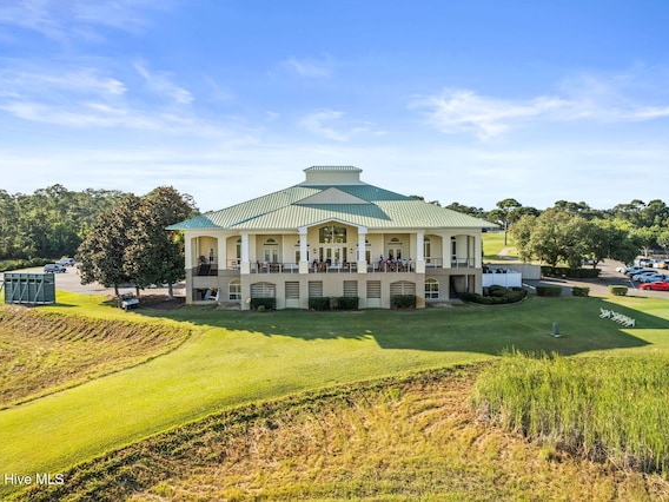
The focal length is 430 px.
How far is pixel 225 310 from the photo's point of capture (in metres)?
30.0

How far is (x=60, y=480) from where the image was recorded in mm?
11198

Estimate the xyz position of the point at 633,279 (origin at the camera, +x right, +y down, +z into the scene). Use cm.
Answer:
(3331, 322, 4778)

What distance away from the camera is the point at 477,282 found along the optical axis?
108ft

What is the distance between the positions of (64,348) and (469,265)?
2796 centimetres

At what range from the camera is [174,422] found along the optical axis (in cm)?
1402

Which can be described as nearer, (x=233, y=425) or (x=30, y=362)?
(x=233, y=425)

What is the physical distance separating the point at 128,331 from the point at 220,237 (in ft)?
31.4

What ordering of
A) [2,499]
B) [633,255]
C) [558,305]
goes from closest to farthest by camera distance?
[2,499] < [558,305] < [633,255]

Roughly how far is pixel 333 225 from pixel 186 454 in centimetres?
2188

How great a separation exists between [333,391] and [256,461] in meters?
4.44

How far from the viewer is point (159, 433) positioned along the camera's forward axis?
13398mm

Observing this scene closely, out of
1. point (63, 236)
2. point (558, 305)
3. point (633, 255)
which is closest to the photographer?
point (558, 305)

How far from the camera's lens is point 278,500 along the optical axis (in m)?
11.0

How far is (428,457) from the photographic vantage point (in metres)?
12.6

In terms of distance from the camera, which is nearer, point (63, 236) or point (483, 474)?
point (483, 474)

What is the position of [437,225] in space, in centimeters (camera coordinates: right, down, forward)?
(756, -186, 3140)

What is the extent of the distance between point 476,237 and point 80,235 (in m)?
70.1

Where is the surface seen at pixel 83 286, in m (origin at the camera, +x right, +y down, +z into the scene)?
(-25.49, 3.65, 43.24)

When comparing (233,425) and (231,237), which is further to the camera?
(231,237)

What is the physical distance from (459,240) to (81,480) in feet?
97.1

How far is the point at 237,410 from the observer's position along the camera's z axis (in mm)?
14951

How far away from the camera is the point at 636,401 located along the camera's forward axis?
13.1m
